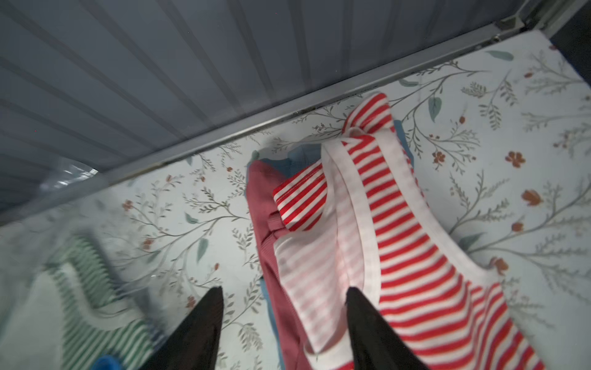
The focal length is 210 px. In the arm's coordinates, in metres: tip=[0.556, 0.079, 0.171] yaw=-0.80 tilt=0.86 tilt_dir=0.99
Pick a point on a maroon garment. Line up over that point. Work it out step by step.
Maroon garment: pixel (265, 178)
Spot straight below the gripper: (311, 286)
Gap right in the picture ≈ -0.049 m
Gap up in the picture ≈ 0.098 m
Picture right, in the arm's axes = (cos(yaw), sin(yaw)) = (cos(-0.80), sin(-0.80)) = (0.697, -0.717)
Picture up, in the arm's axes = (-sin(yaw), cos(yaw)) = (0.717, 0.697)
Move = gap right × picture right + gap up × picture up = -0.049 × (0.697, -0.717) + 0.098 × (0.717, 0.697) = (0.036, 0.103) m
New position = tip + move = (0.556, 0.079) + (0.036, 0.103) = (0.592, 0.182) m
Length of the move = √(0.036² + 0.103²) = 0.109 m
Lined up before the move (within 0.02 m)? 0.109 ≥ 0.02, so no
